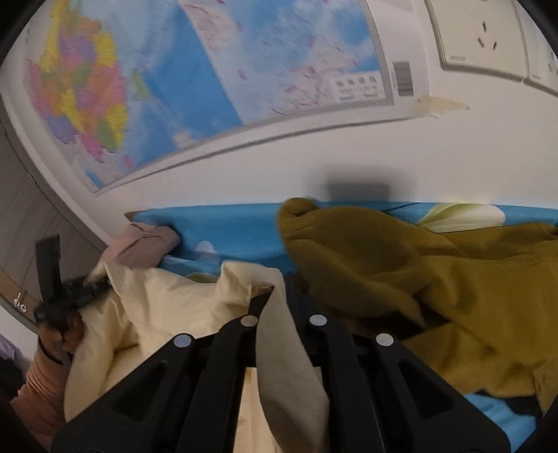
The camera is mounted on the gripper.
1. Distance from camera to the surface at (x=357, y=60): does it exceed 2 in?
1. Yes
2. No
1
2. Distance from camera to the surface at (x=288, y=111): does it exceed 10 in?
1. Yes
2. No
2
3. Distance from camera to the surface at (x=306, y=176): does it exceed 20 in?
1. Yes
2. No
2
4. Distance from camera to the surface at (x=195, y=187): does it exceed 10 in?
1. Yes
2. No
1
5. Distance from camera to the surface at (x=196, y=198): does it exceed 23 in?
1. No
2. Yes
1
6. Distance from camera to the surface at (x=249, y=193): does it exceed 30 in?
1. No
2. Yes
1
